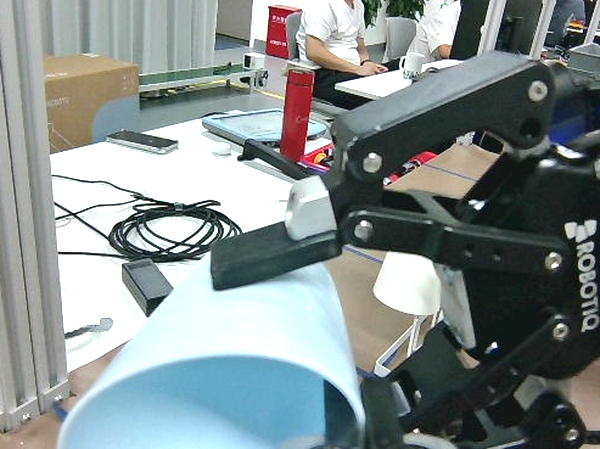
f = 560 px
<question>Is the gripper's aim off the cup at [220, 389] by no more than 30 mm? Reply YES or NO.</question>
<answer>NO</answer>
